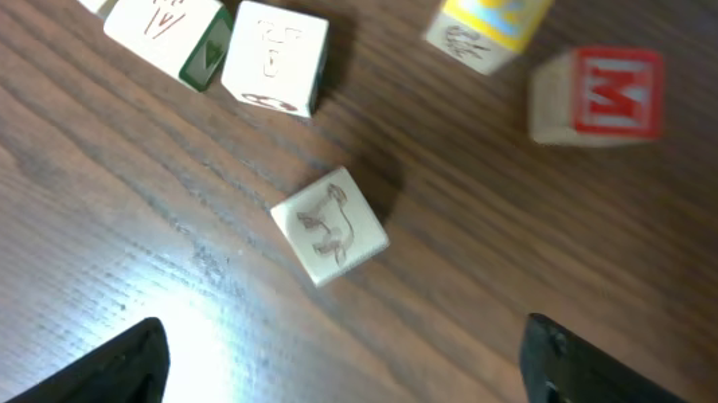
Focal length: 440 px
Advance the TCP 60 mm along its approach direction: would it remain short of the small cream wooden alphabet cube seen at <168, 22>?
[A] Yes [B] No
A
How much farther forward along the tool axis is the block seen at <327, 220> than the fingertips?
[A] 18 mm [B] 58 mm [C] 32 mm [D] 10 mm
B
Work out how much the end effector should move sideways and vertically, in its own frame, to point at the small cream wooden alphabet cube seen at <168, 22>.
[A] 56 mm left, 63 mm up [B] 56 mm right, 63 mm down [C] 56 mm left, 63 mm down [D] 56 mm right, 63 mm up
A
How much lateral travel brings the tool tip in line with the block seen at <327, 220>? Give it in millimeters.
3 mm left.
